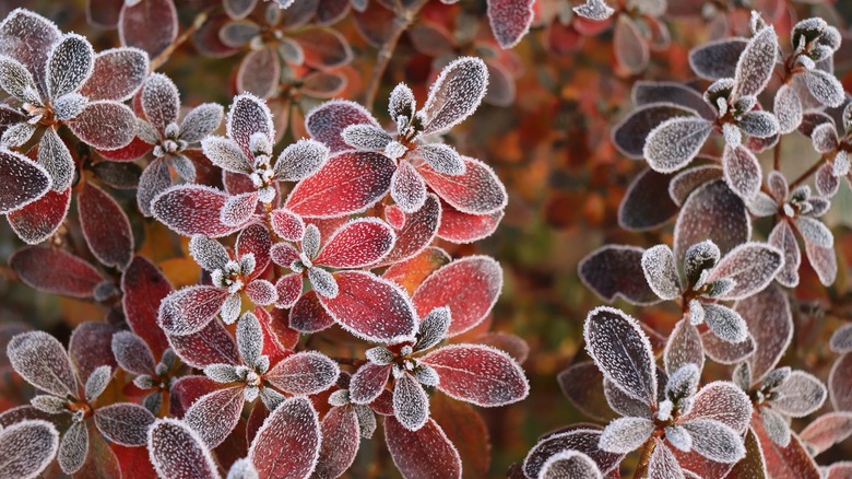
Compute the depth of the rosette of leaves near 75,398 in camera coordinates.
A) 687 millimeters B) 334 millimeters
B
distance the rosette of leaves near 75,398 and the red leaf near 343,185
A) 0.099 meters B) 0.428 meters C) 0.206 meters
A
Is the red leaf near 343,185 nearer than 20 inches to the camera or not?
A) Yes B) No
A
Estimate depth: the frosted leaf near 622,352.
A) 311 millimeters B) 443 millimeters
A
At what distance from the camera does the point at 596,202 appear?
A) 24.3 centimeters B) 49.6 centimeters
B
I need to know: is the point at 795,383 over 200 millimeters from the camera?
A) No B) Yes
B
